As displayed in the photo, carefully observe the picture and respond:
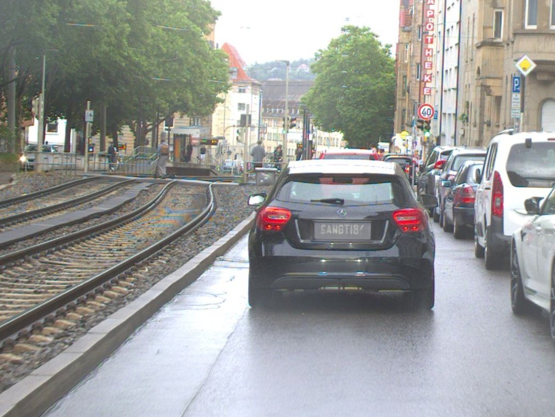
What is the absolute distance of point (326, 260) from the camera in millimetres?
16445

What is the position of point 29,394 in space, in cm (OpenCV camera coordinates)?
(-134, 100, 1003)

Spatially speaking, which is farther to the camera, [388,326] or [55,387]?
[388,326]

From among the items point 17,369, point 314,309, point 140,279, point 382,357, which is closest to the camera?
point 17,369

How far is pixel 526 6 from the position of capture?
7379cm

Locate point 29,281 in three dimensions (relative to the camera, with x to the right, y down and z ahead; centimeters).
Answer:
(-271, 79, 2024)

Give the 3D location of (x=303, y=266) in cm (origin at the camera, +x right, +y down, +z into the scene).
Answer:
(23, 51, 1642)

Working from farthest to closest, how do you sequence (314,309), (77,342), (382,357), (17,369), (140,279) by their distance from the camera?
(140,279)
(314,309)
(77,342)
(382,357)
(17,369)

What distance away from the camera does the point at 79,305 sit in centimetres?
1703

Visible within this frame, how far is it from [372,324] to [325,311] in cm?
88

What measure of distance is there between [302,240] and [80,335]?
2.62 m

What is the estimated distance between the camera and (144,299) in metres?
17.5

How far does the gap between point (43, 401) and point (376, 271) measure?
674cm

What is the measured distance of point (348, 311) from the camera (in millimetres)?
16697

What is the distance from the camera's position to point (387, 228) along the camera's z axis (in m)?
16.3

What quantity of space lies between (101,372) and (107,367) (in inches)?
6.9

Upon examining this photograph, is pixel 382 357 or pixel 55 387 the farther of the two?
pixel 382 357

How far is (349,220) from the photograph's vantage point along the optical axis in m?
16.6

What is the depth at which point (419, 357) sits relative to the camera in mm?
13516

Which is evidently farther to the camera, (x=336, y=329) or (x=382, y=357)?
(x=336, y=329)

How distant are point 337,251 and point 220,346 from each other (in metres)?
2.70

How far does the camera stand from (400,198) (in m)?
16.4

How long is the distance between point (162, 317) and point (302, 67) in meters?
60.9
